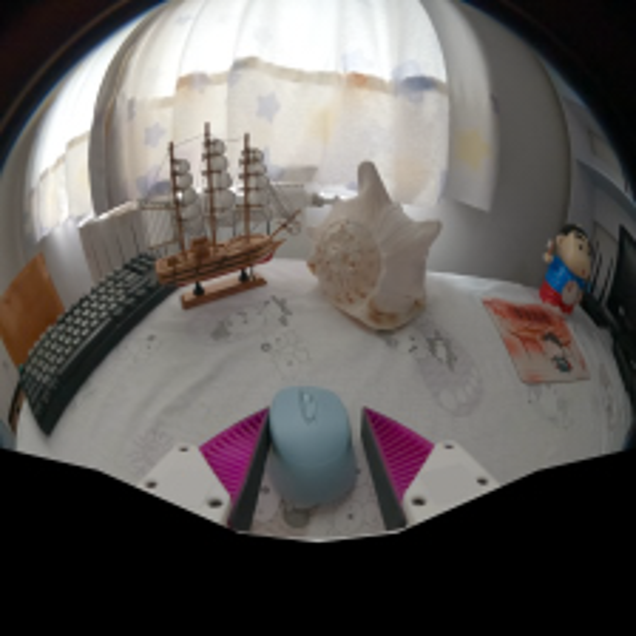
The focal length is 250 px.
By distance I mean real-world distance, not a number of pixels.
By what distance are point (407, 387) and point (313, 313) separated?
149mm

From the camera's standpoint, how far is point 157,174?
49.9cm

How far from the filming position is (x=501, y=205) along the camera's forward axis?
1.735 ft

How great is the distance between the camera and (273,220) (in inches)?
12.82

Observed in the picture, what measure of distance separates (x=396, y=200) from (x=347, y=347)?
0.381m

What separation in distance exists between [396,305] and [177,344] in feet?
0.865

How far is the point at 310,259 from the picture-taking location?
33.3 cm

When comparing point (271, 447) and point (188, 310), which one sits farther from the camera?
point (188, 310)

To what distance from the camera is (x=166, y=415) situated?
0.181m

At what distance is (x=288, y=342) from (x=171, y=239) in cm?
18.7

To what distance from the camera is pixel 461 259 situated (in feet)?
2.169

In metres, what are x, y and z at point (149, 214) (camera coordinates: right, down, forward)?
(-0.188, -0.114, 0.210)

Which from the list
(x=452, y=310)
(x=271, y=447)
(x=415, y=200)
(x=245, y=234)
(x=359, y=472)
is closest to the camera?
(x=271, y=447)

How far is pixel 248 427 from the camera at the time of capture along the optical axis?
0.403 feet

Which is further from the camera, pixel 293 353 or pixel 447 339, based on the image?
pixel 447 339

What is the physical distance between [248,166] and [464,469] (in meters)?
0.337

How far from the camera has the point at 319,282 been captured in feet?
1.130

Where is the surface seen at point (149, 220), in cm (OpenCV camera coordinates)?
(-19.0, -10.9, 21.4)

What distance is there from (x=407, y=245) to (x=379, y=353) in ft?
0.409

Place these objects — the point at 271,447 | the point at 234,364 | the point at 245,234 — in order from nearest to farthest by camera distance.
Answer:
the point at 271,447, the point at 234,364, the point at 245,234

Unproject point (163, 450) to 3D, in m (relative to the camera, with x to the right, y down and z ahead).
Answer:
(-0.130, 0.111, 0.154)

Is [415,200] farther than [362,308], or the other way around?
[415,200]

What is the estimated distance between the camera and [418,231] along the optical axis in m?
0.249
